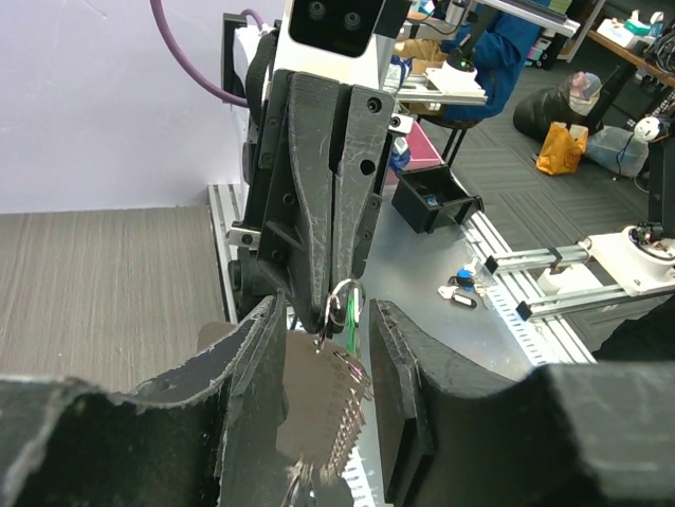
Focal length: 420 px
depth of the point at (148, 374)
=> ~55.1 centimetres.
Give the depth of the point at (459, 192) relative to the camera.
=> ~92.6 centimetres.
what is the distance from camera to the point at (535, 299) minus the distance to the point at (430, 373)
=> ~67.3 centimetres.
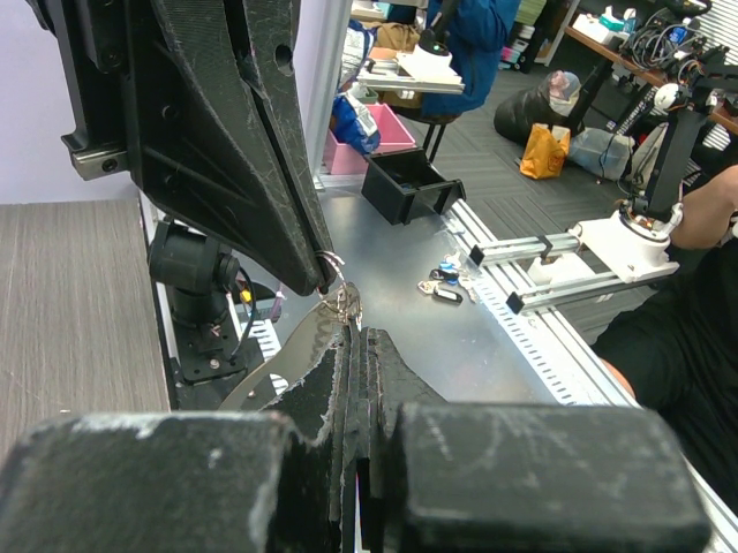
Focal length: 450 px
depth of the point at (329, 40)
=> ~69.4 centimetres.
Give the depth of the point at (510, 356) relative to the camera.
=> ~65.3 centimetres.
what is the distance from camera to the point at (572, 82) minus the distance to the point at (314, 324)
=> ~279.3 centimetres.
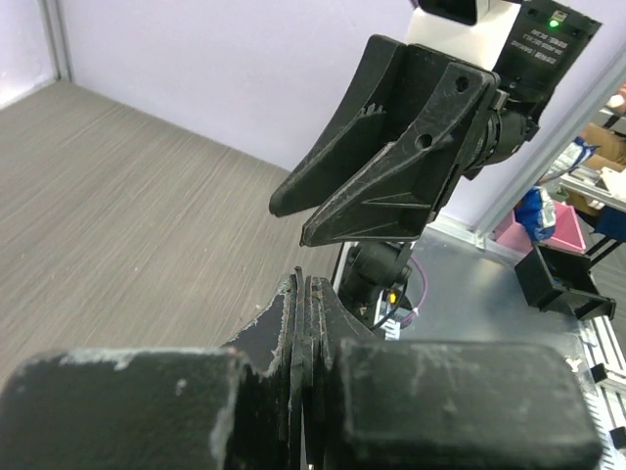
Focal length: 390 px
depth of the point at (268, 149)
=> ~87.2 centimetres.
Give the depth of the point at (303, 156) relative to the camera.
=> ~86.6 centimetres.
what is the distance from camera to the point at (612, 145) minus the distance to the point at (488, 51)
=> ~104.2 centimetres.
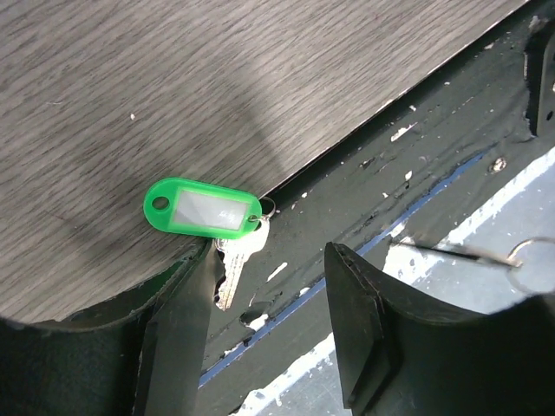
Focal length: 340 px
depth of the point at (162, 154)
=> ~11.8 centimetres.
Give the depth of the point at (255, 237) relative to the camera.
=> ~15.4 centimetres.
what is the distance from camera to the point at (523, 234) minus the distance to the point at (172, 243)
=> ~15.8 centimetres.
